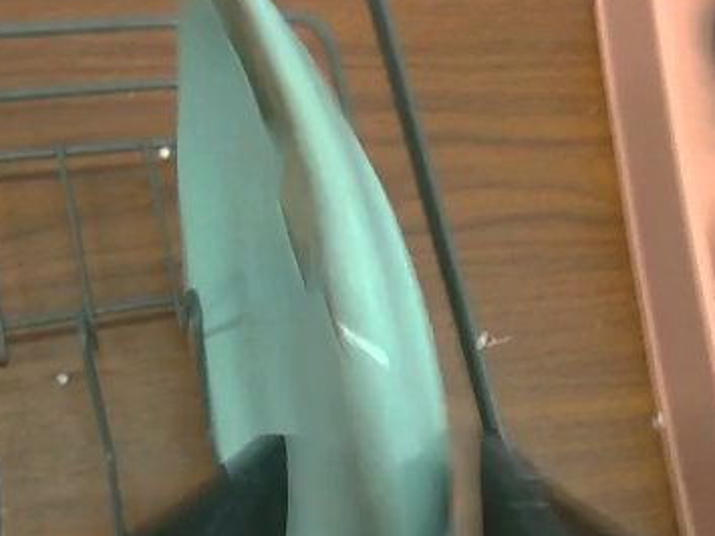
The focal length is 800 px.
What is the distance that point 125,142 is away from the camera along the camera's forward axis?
32.3 cm

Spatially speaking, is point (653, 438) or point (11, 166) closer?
point (11, 166)

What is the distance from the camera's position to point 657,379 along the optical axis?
0.346 meters

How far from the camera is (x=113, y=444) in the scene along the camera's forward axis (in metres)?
0.286

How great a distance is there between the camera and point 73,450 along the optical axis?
0.282 m

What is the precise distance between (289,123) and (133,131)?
203 mm

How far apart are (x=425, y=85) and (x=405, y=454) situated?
0.262 m

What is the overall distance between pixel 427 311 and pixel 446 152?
7.4 centimetres

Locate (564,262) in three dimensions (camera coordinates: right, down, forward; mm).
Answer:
(93, -2, 355)

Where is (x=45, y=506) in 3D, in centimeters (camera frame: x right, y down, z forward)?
(-11.0, 8.4, 27.4)

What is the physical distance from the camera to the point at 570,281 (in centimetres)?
35.3

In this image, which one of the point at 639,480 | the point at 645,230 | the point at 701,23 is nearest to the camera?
the point at 639,480

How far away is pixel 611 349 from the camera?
1.142 ft

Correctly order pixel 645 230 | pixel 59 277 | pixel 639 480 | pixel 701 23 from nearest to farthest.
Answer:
1. pixel 59 277
2. pixel 639 480
3. pixel 645 230
4. pixel 701 23

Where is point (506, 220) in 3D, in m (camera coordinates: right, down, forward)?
(0.066, -0.021, 0.355)

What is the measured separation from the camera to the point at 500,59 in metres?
0.380

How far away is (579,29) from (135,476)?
292mm

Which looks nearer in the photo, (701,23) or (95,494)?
(95,494)

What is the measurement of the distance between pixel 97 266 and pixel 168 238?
29 millimetres

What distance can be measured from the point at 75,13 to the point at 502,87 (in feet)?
0.610

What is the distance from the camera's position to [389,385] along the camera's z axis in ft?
0.426

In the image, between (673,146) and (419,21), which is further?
(419,21)

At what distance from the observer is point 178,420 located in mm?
294
